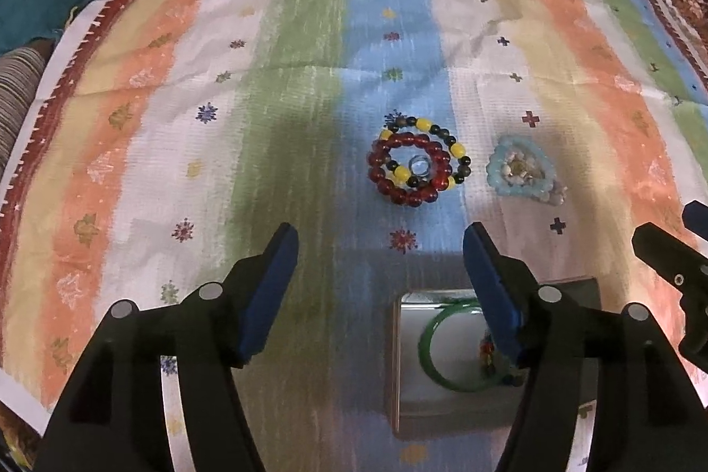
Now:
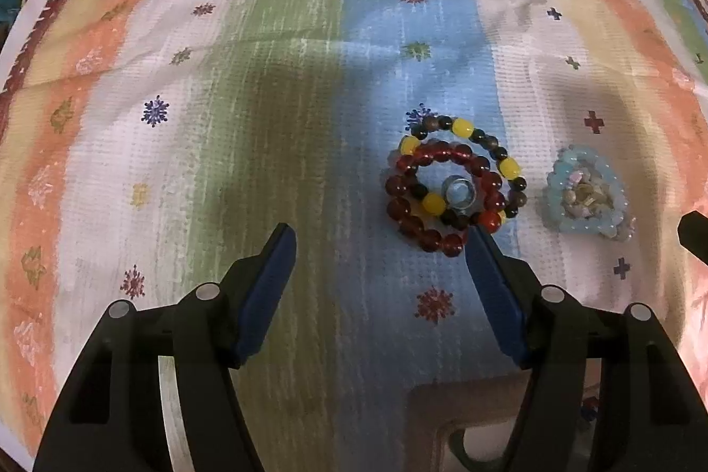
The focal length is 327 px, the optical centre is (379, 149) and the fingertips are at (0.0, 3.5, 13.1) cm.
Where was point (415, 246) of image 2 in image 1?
[389, 200]
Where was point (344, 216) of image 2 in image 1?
[341, 180]
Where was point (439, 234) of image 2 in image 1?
[405, 191]
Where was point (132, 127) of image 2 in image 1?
[188, 123]
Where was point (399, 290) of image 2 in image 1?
[378, 228]
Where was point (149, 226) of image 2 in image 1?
[201, 188]
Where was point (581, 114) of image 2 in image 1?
[519, 114]
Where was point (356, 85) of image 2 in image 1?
[351, 98]
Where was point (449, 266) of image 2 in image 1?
[413, 214]
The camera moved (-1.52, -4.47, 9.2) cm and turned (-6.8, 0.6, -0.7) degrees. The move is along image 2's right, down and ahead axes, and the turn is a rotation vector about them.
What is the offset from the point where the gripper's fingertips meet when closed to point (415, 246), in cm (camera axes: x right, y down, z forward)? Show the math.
In image 1: (389, 200)
Lens distortion: small
Without the rotation = (389, 200) rotated by (6.8, -0.6, 0.7) degrees = (385, 161)
Parallax in y = 161 − 246 = -85 px
Pixels from centre = 161 − 149 = 12 px
Depth = (focal length × move down − pixels from centre × move ahead) / parallax = (327 × (-4.47) − 12 × 9.2) / (-85) = (-1461.69 − 110.4) / (-85) = -1572.09 / (-85) = 18.5 cm
Right of the camera ≈ 2.1 cm
Down from the camera ≈ 5.7 cm
From the fingertips = (right, down, depth) − fingertips = (2.1, 5.7, 18.5) − (0.0, 3.5, 13.1) = (2.1, 2.2, 5.4) cm
Is that point where the fingertips would close? no
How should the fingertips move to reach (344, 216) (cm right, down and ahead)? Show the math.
In image 1: (341, 180)
Lens distortion: small
Without the rotation = (341, 180) rotated by (6.8, -0.6, 0.7) degrees = (338, 141)
Parallax in y = 141 − 216 = -75 px
Pixels from centre = 141 − 149 = -8 px
Depth = (focal length × move down − pixels from centre × move ahead) / parallax = (327 × (-4.47) − (-8) × 9.2) / (-75) = (-1461.69 − (-73.6)) / (-75) = -1388.09 / (-75) = 18.5 cm
Right of the camera = (x − centre x) × depth / focal length = (344 − 379) × 18.5 / 327 = -2.0 cm
Down from the camera = (y − centre y) × depth / focal length = (216 − 149) × 18.5 / 327 = 3.8 cm
From the fingertips = (right, down, depth) − fingertips = (-2.0, 3.8, 18.5) − (0.0, 3.5, 13.1) = (-2.0, 0.3, 5.4) cm
Is that point where the fingertips would close? no
